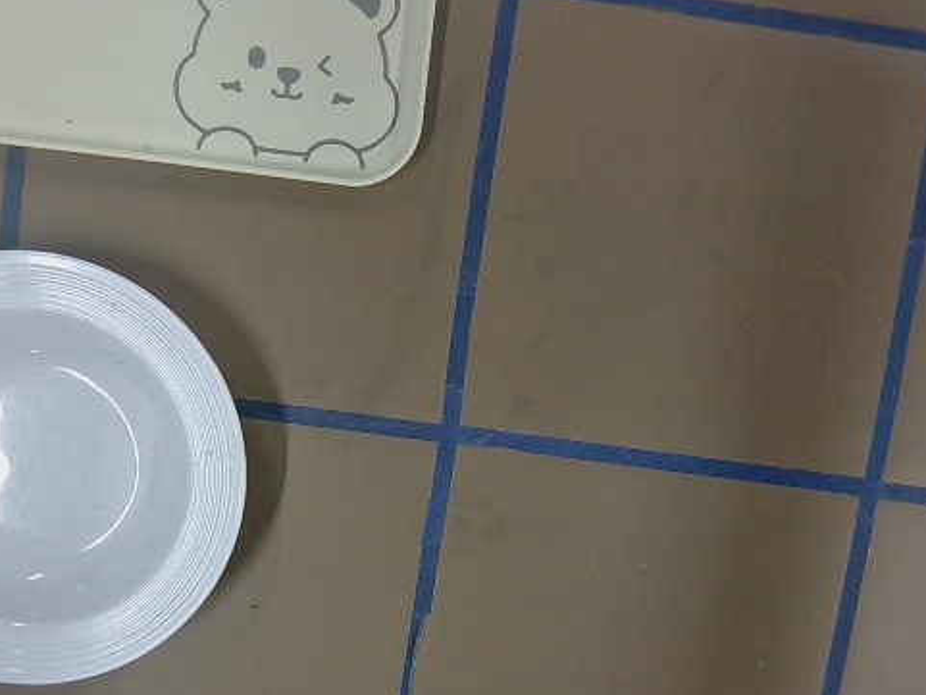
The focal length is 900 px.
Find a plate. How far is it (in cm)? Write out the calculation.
Location: (24, 443)
Endpoints: (25, 251), (25, 682)
Span in pixels = 682 - 251 = 431 px
Physical span: about 22.3 cm
Depth = focal length * physical span / span in pixels = 900 * 22.3 / 431 = 46.6 cm
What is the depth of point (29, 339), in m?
0.458
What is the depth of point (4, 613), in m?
0.472
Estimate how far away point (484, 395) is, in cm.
48.6
